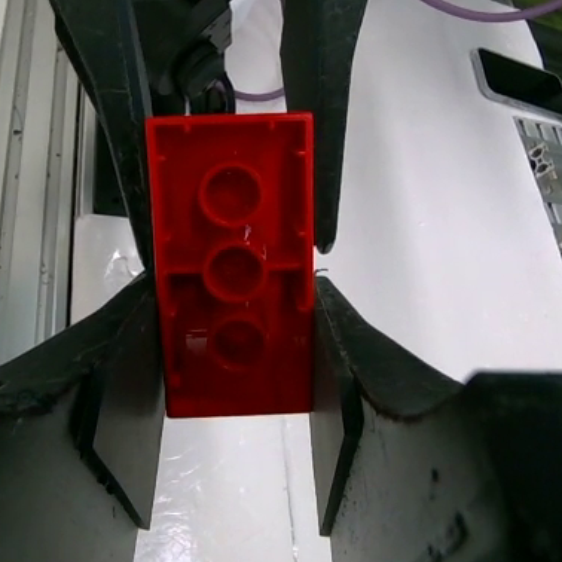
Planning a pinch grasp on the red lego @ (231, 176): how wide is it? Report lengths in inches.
1.3 inches

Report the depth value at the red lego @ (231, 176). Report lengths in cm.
11.7 centimetres

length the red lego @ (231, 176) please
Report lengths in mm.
63 millimetres

